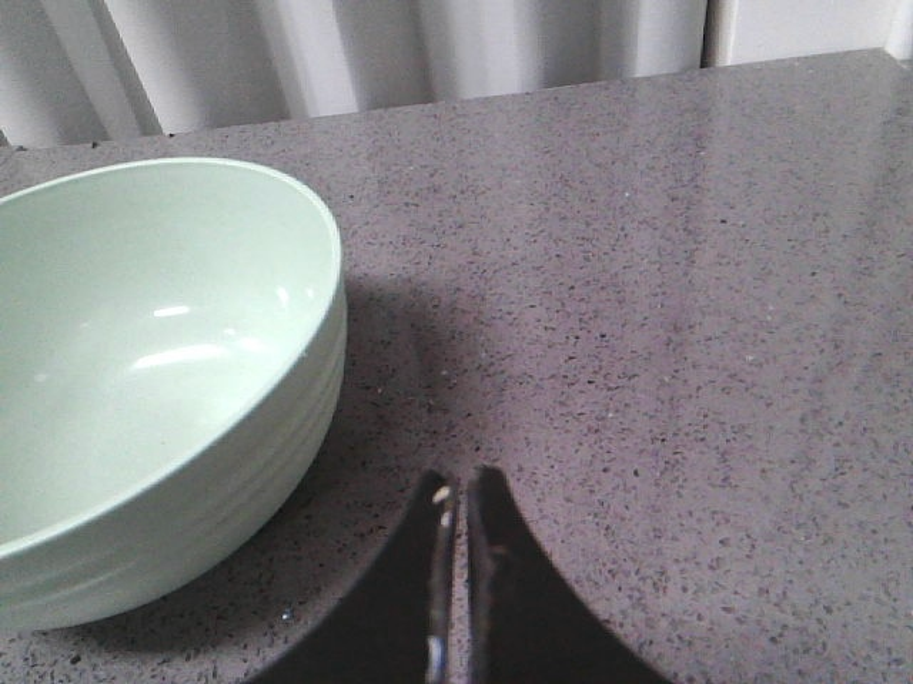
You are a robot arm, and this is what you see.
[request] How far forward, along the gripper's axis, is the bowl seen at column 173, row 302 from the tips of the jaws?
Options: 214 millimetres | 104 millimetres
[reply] 214 millimetres
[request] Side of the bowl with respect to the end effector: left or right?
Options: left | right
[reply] left
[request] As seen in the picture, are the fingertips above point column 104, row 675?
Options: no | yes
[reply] yes
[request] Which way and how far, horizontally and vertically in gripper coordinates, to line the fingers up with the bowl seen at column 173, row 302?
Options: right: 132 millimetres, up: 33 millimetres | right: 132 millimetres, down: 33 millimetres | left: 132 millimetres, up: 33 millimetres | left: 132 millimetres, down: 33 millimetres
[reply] left: 132 millimetres, down: 33 millimetres
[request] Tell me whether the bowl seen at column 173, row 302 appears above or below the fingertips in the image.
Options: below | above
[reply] above
